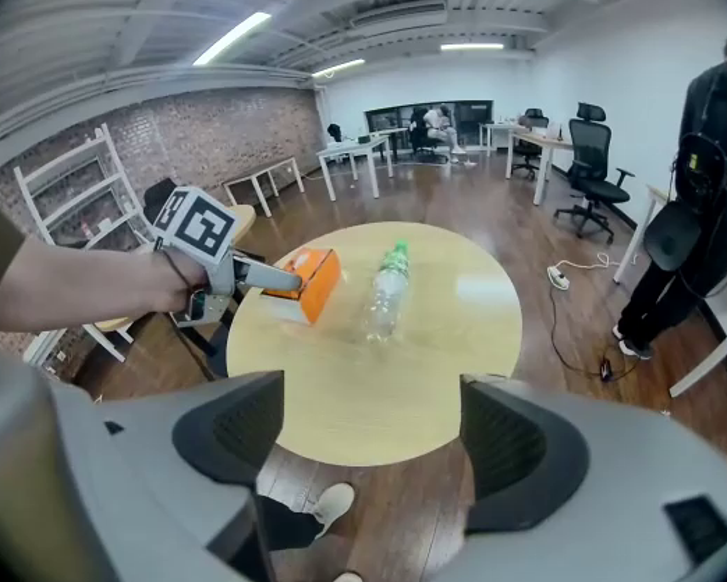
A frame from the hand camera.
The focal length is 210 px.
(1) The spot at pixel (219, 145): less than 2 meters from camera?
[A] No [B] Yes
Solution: A
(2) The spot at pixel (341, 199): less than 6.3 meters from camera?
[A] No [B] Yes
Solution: B
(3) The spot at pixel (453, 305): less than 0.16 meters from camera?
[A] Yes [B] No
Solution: B
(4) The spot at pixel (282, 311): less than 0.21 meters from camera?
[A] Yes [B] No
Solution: B
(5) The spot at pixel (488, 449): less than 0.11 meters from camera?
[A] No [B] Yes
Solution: B
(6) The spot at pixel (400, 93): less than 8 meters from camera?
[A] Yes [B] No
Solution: A
